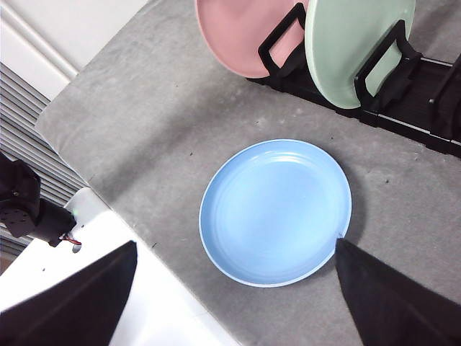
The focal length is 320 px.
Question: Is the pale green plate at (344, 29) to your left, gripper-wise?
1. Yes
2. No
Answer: 2

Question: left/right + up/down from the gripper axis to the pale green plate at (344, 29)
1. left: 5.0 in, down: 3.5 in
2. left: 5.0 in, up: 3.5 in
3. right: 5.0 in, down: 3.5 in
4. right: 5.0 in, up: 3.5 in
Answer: 4

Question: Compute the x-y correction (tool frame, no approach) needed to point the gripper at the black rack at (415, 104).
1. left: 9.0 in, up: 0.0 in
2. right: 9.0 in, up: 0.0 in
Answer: 2

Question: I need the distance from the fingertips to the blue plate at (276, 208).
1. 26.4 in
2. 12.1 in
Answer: 2

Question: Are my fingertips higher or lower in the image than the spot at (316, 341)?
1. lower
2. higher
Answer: 2

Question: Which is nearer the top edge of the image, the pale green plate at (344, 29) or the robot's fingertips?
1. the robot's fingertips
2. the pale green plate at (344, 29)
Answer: 2

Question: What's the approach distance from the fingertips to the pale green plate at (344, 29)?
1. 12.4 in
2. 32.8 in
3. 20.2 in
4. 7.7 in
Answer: 1

